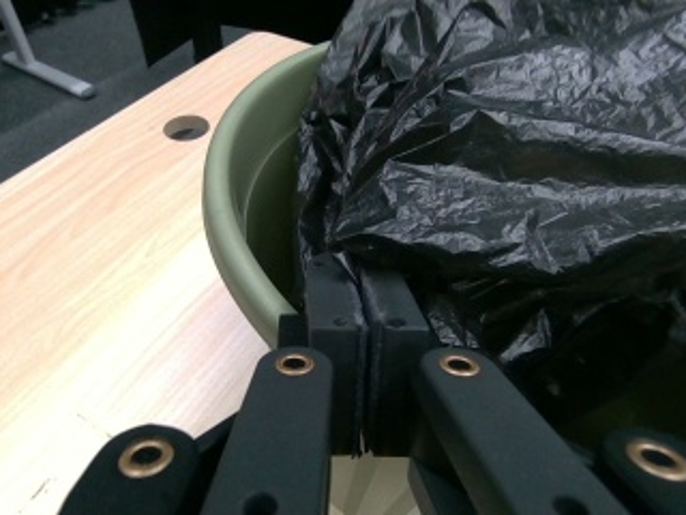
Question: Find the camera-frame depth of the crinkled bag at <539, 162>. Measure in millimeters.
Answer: 101 millimeters

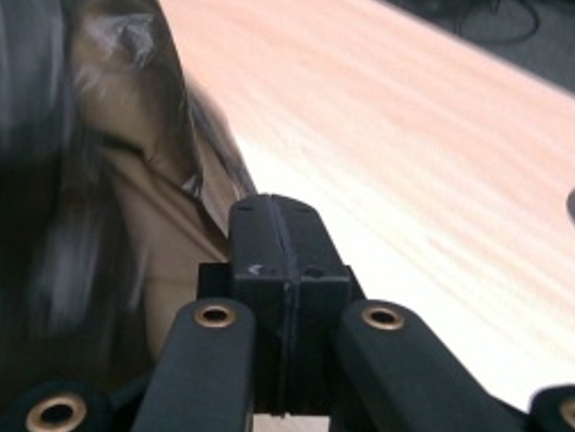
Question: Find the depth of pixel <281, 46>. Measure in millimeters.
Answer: 407 millimeters

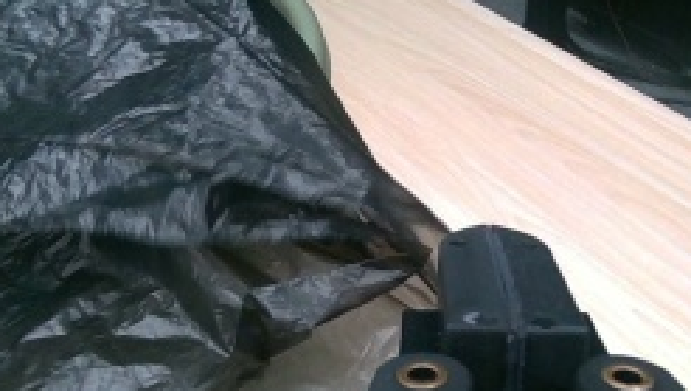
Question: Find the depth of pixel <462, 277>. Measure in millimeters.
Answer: 92 millimeters

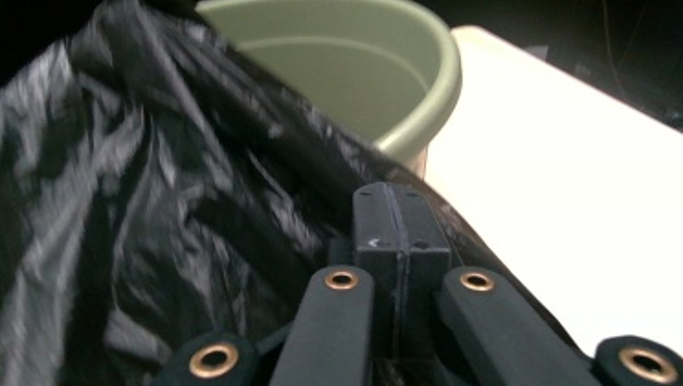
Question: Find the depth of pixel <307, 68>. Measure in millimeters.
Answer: 283 millimeters

